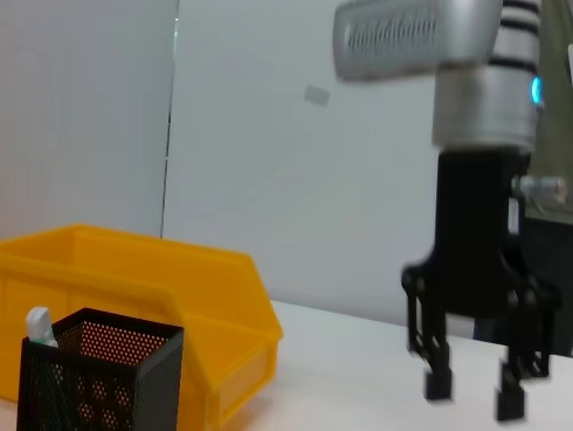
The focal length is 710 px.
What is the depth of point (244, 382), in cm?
53.3
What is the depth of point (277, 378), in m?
0.657
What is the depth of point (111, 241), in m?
0.658
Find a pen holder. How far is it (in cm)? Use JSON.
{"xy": [111, 373], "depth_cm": 37.9}
